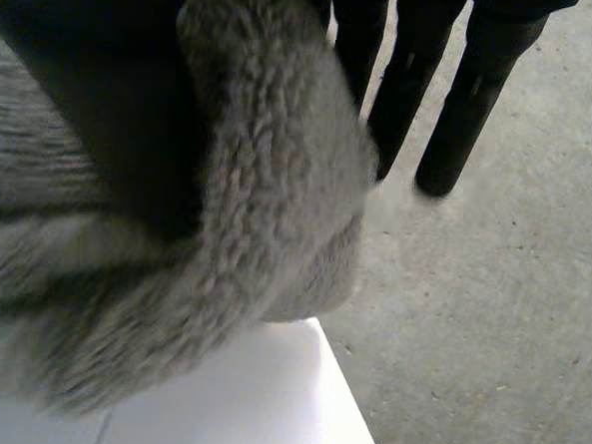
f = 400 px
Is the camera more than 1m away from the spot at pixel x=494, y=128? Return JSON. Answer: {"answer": false}
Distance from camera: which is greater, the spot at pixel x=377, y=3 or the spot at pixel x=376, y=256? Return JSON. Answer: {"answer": "spot at pixel x=376, y=256"}
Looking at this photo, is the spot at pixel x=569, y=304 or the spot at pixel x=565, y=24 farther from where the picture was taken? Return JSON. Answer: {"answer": "spot at pixel x=569, y=304"}
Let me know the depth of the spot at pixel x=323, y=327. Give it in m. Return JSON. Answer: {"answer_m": 0.536}
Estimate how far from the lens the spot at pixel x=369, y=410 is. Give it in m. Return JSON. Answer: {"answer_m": 0.581}
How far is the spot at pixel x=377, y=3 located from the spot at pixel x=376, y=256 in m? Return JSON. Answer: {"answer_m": 0.424}
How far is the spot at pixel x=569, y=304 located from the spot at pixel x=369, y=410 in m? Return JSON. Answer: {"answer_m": 0.343}
